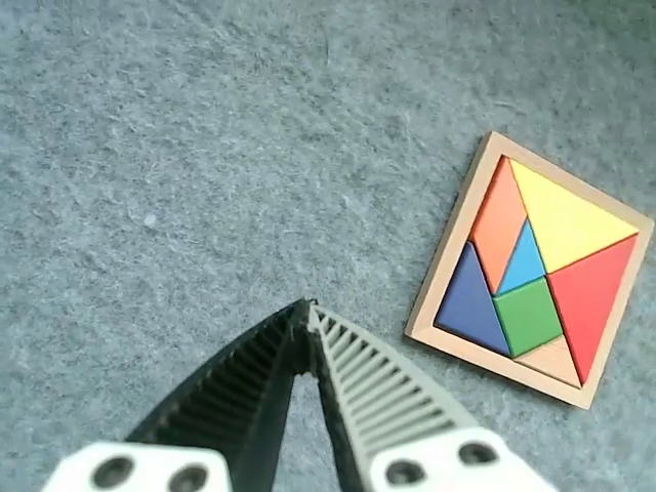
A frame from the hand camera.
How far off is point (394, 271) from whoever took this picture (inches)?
9.8 inches
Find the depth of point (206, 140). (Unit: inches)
8.9 inches
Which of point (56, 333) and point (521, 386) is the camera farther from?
point (521, 386)
